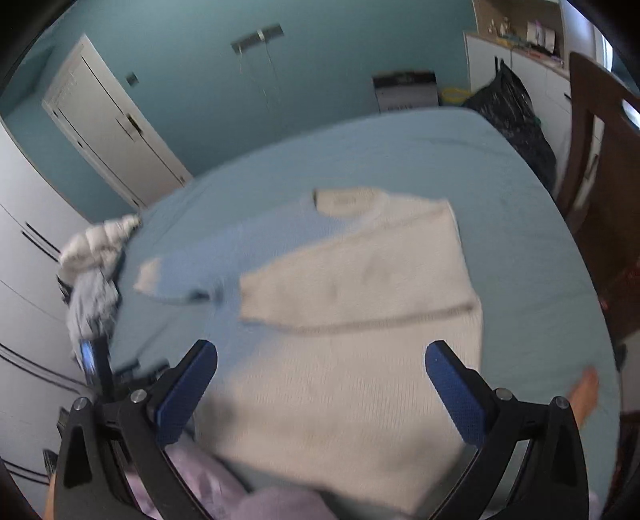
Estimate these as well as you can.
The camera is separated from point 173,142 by 1.8 meters.
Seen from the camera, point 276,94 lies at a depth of 1.5 meters.
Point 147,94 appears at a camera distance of 1.3 meters.
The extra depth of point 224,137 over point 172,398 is 1.8 meters.
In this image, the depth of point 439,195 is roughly 0.4 meters.
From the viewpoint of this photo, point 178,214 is 0.7 meters away.
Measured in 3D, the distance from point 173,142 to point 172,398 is 2.5 meters.
